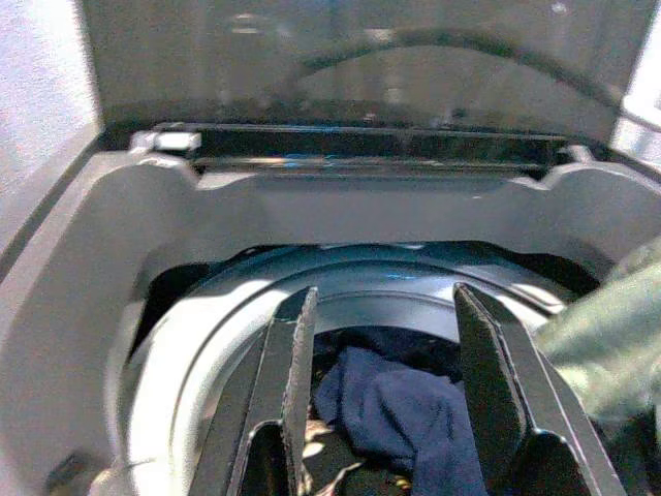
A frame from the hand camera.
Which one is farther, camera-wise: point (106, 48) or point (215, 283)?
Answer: point (215, 283)
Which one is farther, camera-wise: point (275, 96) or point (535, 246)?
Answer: point (535, 246)
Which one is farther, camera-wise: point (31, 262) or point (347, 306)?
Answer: point (347, 306)
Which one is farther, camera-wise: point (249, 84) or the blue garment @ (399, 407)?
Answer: the blue garment @ (399, 407)
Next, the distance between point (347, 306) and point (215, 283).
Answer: 15.0 cm
